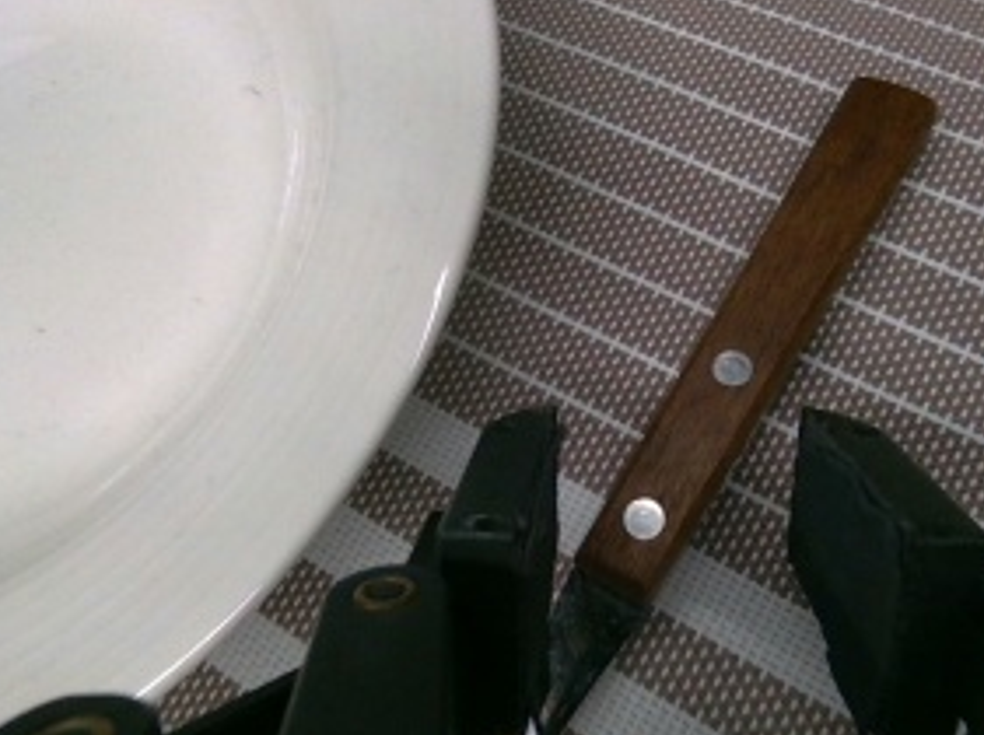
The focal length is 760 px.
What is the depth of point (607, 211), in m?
0.14
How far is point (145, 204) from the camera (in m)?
0.15
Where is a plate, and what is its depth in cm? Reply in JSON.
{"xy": [176, 169], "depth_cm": 14.9}
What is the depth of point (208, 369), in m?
0.13
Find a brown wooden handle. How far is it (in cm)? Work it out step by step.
Pixel: (866, 145)
Opposite edges: (718, 313), (793, 358)
Apparent span = √((793 − 718)² + (358 − 313)²) = 87 px
Physical span ≈ 1.4 cm
Distance = focal length × physical span / apparent span = 760 × 1.4 / 87 = 12.2 cm
